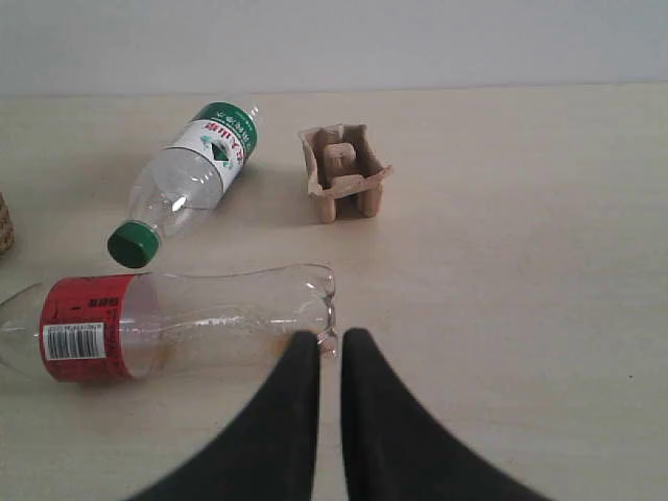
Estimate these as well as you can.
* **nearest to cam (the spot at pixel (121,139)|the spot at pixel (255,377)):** spot at pixel (255,377)
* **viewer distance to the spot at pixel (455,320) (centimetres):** 34
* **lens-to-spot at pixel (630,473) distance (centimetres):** 26
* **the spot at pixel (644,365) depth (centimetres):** 31
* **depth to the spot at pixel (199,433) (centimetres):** 29
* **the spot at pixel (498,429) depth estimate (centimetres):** 28
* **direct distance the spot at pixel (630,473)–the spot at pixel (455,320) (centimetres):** 12
